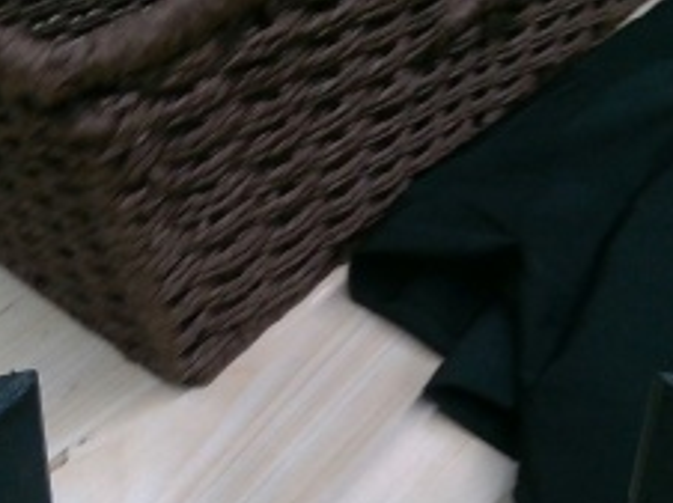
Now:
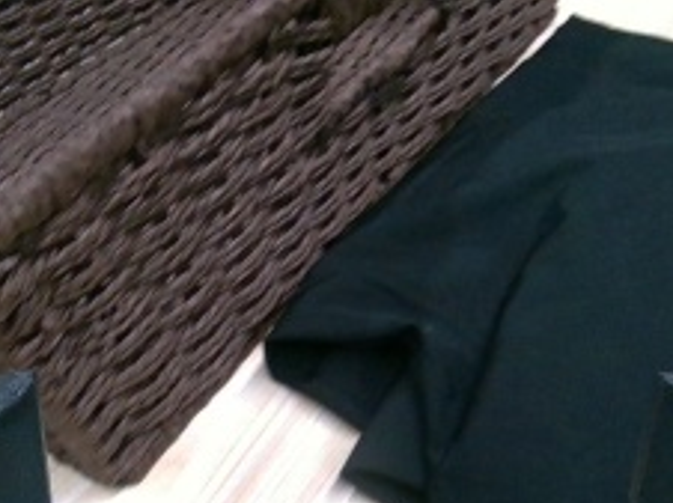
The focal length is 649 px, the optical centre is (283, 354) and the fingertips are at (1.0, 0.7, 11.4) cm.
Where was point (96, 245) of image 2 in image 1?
[212, 104]
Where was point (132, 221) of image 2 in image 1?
[248, 88]
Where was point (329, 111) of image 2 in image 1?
[443, 25]
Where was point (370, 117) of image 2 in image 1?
[476, 49]
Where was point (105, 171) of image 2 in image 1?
[235, 21]
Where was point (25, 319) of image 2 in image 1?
[134, 165]
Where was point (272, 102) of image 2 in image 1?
out of view
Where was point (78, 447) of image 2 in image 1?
[158, 329]
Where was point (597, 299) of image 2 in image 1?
out of view
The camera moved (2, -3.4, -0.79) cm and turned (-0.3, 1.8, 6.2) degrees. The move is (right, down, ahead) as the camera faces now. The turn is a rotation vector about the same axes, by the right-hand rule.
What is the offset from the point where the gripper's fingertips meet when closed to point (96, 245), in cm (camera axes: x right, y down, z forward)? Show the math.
Same point in image 1: (212, 104)
Lens distortion: small
Corrected for the turn = (212, 104) rotated by (0.3, -1.8, -6.2) degrees = (164, 109)
Disparity in y = 109 - 245 = -136 px
Pixels from centre = 109 - 354 = -245 px
Depth = (focal length * move down - pixels from centre * move ahead) / disparity = (649 * (-3.4) - (-245) * (-0.79)) / (-136) = (-2206.6 - 193.55) / (-136) = -2400.15 / (-136) = 17.6 cm
Right of the camera = (x - centre x) * depth / focal length = (96 - 283) * 17.6 / 649 = -5.1 cm
Down from the camera = (y - centre y) * depth / focal length = (245 - 354) * 17.6 / 649 = -3.0 cm
Offset = (right, down, depth) - fingertips = (-5.1, -3.0, 17.6) - (1.0, 0.7, 11.4) = (-6.1, -3.7, 6.2) cm
Would the fingertips close on that exact spot? no
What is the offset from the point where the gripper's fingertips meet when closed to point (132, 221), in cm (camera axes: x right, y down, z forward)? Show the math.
Same point in image 1: (248, 88)
Lens distortion: small
Corrected for the turn = (248, 88) rotated by (0.3, -1.8, -6.2) degrees = (199, 90)
Disparity in y = 90 - 221 = -131 px
Pixels from centre = 90 - 354 = -264 px
Depth = (focal length * move down - pixels from centre * move ahead) / disparity = (649 * (-3.4) - (-264) * (-0.79)) / (-131) = (-2206.6 - 208.56) / (-131) = -2415.16 / (-131) = 18.4 cm
Right of the camera = (x - centre x) * depth / focal length = (132 - 283) * 18.4 / 649 = -4.3 cm
Down from the camera = (y - centre y) * depth / focal length = (221 - 354) * 18.4 / 649 = -3.8 cm
Offset = (right, down, depth) - fingertips = (-4.3, -3.8, 18.4) - (1.0, 0.7, 11.4) = (-5.3, -4.5, 7.0) cm
Would the fingertips close on that exact spot? no
